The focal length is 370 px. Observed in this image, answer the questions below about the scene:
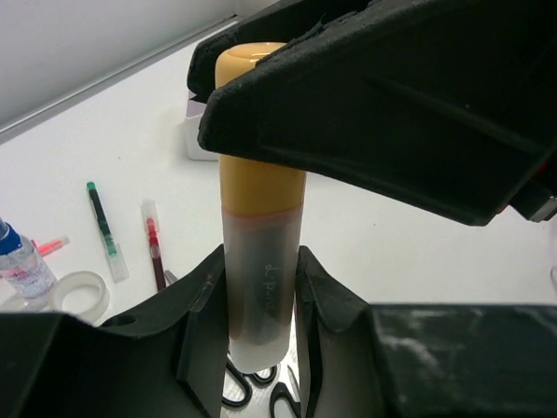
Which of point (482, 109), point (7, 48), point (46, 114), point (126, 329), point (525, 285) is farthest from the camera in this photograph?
point (46, 114)

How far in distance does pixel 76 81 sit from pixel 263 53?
2.064 ft

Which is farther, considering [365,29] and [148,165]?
[148,165]

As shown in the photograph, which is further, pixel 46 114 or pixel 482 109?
pixel 46 114

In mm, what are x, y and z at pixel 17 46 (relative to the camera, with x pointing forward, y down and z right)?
(494, -223, -358)

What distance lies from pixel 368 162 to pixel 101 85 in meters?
0.61

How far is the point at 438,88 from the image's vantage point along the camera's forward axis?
0.262 feet

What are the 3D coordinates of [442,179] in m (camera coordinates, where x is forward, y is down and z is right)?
(0.094, -0.008, 0.043)

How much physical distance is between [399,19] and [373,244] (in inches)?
15.81

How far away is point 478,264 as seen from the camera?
0.45 metres

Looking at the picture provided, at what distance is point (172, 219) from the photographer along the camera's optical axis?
431mm

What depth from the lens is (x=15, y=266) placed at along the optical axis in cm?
29.5

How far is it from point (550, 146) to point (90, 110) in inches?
22.63

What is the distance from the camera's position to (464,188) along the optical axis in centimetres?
9.6

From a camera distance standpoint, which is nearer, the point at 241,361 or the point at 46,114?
the point at 241,361

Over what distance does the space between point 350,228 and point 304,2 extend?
38.4cm

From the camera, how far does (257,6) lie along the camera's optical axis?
2.662 feet

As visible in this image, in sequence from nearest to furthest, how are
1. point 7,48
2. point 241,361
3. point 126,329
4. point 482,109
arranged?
1. point 126,329
2. point 482,109
3. point 241,361
4. point 7,48

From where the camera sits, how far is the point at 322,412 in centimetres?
6.7

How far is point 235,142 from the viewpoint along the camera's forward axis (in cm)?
7.7

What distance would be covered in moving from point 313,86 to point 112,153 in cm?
47.2

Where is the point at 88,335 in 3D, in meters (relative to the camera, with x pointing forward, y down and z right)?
(0.040, 0.014, -0.021)

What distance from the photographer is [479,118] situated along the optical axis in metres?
0.09
